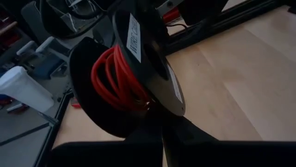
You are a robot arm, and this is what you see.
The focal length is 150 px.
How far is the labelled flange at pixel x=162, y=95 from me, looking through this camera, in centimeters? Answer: ~7.7 centimeters
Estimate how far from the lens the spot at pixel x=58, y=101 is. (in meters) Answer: ~2.034 meters
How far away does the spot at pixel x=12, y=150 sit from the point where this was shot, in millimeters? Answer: ~1776 millimeters
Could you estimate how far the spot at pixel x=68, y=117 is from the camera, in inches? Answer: ~18.1 inches
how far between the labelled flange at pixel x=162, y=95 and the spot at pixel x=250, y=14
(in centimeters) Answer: ~45.8 centimeters
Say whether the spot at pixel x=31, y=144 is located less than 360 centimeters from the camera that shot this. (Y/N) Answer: Y
